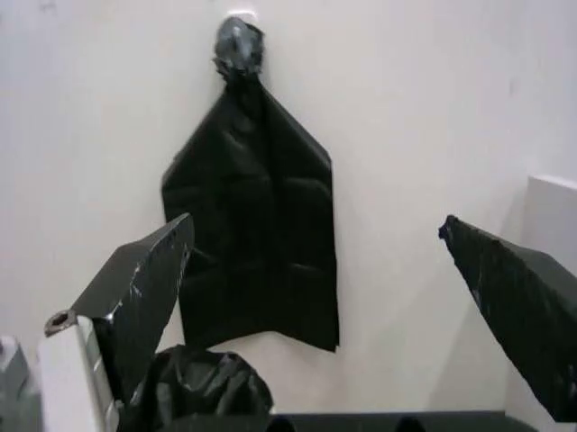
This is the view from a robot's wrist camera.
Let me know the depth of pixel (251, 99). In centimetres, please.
48.3
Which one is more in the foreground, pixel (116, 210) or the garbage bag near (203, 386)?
garbage bag near (203, 386)
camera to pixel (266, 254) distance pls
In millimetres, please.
535
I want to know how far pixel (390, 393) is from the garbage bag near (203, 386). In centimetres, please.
40.3
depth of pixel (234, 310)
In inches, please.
22.1
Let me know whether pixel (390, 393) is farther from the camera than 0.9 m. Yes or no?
No
